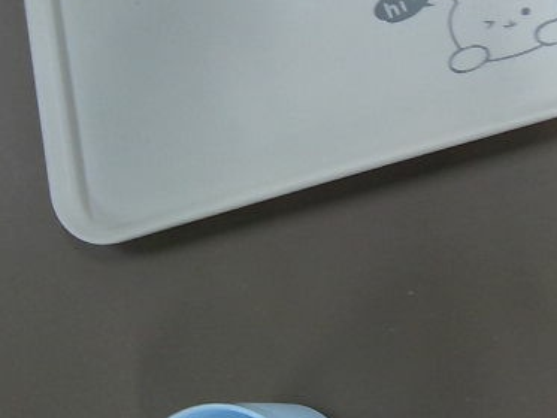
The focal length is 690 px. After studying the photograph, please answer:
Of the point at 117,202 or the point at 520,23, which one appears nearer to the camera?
the point at 520,23

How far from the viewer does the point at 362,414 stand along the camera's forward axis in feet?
1.030

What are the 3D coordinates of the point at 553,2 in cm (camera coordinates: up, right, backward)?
(9.6, 12.8, -31.0)

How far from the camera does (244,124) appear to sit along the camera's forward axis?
35.5cm

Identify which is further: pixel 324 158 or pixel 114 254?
pixel 114 254

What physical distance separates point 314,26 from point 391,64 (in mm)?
47

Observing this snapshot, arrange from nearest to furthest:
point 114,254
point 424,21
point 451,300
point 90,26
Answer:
point 451,300, point 424,21, point 114,254, point 90,26

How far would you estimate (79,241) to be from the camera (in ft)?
1.244

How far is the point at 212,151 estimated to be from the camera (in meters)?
0.359

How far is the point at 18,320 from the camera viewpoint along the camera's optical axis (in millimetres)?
385

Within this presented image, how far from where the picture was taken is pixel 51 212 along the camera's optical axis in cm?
38.8

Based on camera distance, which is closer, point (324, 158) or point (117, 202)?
point (324, 158)

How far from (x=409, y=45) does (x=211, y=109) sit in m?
0.107

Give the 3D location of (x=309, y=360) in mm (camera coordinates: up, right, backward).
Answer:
(-71, 15, -326)

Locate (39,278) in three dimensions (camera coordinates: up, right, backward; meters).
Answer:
(-0.037, -0.127, -0.384)

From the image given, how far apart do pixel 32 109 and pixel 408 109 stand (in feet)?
0.701

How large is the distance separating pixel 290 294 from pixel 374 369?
5.3 centimetres

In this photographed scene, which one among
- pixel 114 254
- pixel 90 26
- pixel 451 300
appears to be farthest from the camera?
pixel 90 26

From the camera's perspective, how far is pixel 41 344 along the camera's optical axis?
378mm

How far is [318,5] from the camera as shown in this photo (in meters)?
0.351

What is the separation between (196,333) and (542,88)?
0.667 feet

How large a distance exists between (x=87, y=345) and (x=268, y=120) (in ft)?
0.489

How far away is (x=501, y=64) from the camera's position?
31.4cm
